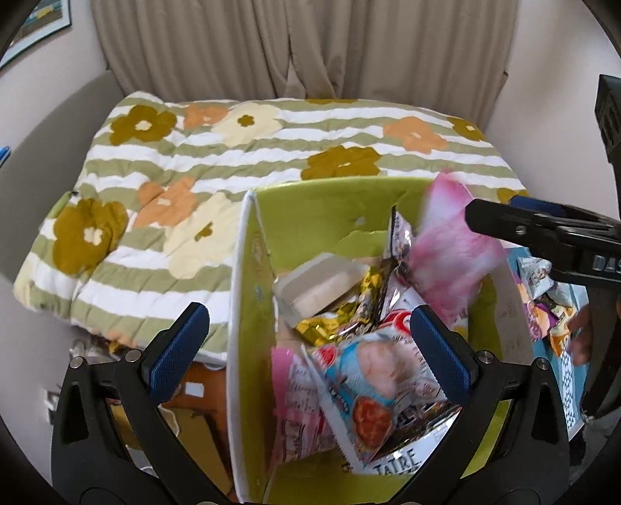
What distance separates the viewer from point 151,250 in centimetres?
54.0

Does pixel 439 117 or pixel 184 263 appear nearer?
pixel 184 263

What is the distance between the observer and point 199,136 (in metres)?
0.82

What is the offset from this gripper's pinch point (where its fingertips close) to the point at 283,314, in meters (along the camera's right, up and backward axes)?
(-0.033, -0.052, -0.143)

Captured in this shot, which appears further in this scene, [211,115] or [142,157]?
[211,115]

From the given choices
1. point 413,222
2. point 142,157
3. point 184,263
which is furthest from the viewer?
point 142,157

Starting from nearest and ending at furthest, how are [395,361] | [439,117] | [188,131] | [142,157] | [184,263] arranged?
[395,361]
[184,263]
[142,157]
[188,131]
[439,117]

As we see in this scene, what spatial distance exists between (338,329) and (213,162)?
2.424 ft

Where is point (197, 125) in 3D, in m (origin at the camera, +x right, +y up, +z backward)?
(-0.487, 0.500, -0.857)

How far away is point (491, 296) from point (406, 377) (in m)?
0.16

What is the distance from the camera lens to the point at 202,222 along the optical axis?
60.2 cm

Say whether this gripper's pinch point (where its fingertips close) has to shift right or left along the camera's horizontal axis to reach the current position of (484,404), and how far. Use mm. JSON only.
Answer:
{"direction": "right", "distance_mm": 50}

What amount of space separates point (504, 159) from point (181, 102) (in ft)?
6.12

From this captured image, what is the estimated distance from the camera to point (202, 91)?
39.94 inches

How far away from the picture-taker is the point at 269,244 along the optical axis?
0.916ft

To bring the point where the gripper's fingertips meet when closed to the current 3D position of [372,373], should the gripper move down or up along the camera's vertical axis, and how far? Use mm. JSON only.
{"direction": "down", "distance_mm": 53}

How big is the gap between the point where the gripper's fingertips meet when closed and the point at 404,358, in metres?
0.08

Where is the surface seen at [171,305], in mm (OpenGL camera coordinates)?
(-316, -144, -463)

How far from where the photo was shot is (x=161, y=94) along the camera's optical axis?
36.44 inches

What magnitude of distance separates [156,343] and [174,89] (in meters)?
1.43

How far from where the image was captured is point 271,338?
9.54 inches

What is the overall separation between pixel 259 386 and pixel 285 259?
0.535ft

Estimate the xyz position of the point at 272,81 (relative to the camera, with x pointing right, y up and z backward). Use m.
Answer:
(-0.195, 0.811, -1.002)

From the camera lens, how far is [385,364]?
139 millimetres

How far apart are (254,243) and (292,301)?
7.2 cm

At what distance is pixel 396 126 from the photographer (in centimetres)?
90.7
